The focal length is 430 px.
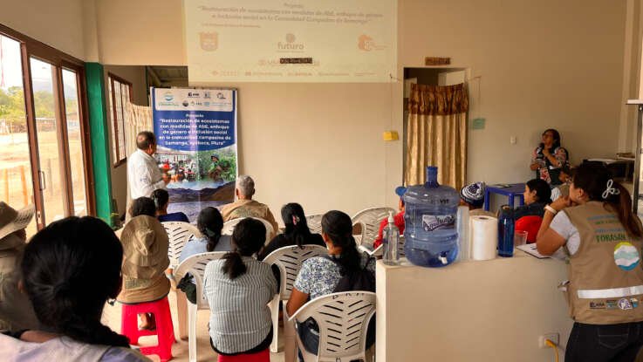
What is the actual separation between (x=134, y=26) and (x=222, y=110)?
1.28 meters

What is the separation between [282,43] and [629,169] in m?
4.60

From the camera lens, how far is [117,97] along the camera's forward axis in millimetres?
6082

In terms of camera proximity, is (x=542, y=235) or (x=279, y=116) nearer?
(x=542, y=235)

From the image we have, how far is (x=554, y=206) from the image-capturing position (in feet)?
6.68

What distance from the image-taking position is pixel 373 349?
2.07 meters

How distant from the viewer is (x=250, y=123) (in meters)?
5.12

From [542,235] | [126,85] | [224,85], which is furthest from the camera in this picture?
[126,85]

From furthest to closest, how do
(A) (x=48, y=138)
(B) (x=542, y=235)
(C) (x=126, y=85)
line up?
(C) (x=126, y=85) > (A) (x=48, y=138) > (B) (x=542, y=235)

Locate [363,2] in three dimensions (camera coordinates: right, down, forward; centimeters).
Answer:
(41, -173, 413)

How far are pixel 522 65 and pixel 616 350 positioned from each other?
4.54 meters

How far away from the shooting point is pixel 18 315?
4.86 ft

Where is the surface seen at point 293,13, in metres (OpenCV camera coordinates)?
(-0.26, -1.57, 4.01)

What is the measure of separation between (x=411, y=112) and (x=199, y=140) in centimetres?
263

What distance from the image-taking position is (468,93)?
5508mm

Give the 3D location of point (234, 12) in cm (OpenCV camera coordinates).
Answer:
(-79, -153, 389)

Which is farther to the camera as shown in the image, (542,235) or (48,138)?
(48,138)

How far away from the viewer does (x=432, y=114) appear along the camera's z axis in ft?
17.9

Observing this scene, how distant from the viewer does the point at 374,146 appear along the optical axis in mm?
5395

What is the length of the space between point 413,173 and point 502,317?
3.62 metres

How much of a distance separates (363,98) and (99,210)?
3.33 meters

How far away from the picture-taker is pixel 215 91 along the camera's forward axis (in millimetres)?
4930

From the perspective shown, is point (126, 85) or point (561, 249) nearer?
point (561, 249)
